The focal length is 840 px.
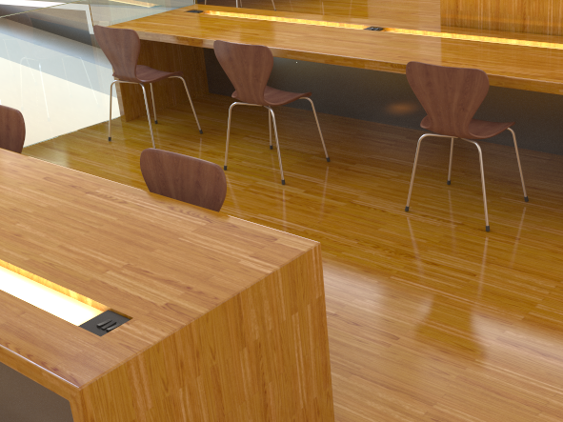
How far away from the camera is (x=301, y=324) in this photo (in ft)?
7.26

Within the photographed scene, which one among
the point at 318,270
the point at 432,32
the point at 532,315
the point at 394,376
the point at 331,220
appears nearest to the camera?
the point at 318,270

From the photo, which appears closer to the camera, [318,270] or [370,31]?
[318,270]

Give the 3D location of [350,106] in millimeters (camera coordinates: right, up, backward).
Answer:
(414, 632, -5069)

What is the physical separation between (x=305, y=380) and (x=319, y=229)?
4.82ft

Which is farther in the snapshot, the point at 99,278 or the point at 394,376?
the point at 394,376

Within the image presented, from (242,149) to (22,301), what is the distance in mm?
2776

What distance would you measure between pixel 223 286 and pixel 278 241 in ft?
0.84

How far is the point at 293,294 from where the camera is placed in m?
2.16

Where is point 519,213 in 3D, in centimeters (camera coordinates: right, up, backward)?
(104, -1, -365)

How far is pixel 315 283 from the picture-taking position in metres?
2.22

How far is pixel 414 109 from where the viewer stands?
4.75 m

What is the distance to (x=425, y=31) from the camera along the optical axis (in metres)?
4.39

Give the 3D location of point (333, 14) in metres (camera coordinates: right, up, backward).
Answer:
(0.39, 1.44, -6.17)

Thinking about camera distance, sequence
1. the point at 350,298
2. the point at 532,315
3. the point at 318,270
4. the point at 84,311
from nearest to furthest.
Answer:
the point at 84,311 → the point at 318,270 → the point at 532,315 → the point at 350,298

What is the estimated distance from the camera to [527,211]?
12.0 ft

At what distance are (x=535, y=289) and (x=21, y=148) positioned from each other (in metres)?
2.02

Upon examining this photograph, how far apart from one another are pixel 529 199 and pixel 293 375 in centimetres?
195

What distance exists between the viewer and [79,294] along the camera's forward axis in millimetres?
2068

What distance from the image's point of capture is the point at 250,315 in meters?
2.05

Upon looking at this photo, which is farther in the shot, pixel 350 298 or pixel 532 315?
pixel 350 298

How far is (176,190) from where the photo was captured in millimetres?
2704

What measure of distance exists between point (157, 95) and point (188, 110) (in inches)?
8.9
